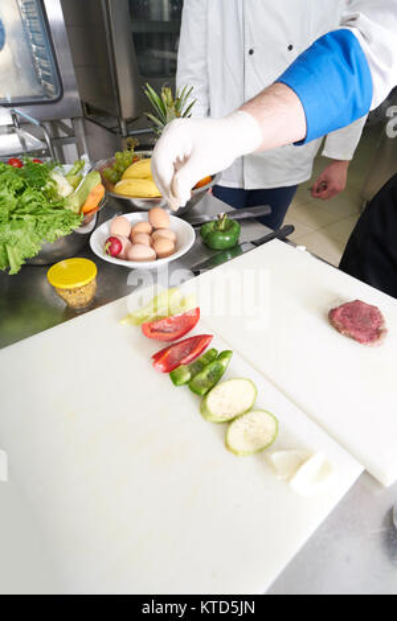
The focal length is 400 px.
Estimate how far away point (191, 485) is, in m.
0.45
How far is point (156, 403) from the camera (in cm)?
52.3
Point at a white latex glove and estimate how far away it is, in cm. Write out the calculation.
Location: (200, 152)
Edge pixels: (155, 180), (254, 119)
Size in pixels = sqrt((254 - 155)^2 + (180 - 119)^2) = 116 px
Real size ≈ 17.4 cm
Distance from the camera = focal length * real size / size in pixels = 400 * 17.4 / 116 = 60.0 cm
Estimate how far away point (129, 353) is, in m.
0.58
